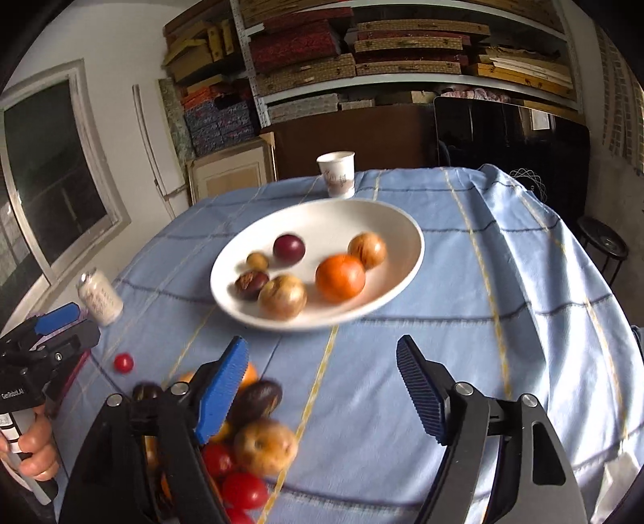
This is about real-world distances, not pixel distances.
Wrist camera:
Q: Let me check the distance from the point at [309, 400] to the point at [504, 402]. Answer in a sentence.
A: I'd say 150 mm.
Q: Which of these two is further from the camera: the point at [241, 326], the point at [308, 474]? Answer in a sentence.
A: The more distant is the point at [241, 326].
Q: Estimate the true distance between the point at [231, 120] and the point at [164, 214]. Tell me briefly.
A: Close to 736 mm.
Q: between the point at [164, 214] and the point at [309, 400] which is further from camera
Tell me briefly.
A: the point at [164, 214]
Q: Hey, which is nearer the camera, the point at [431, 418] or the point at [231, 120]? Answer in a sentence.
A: The point at [431, 418] is closer.
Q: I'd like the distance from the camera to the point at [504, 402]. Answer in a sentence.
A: The camera is 63 mm from the point at [504, 402].
